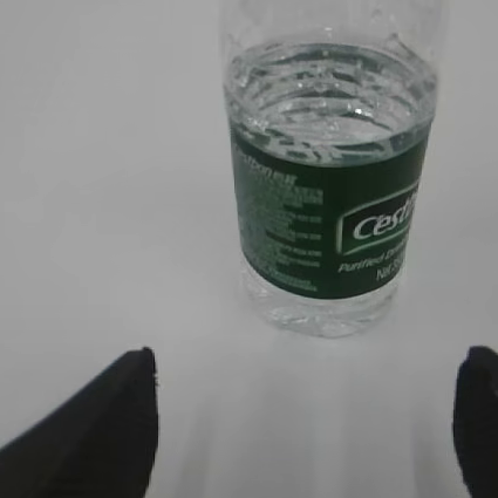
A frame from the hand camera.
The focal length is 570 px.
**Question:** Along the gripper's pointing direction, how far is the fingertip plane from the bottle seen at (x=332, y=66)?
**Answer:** About 46 millimeters.

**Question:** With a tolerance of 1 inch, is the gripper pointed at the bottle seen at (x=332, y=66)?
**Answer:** No.

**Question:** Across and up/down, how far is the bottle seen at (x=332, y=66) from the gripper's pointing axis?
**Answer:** Right: 9 millimeters, up: 55 millimeters.

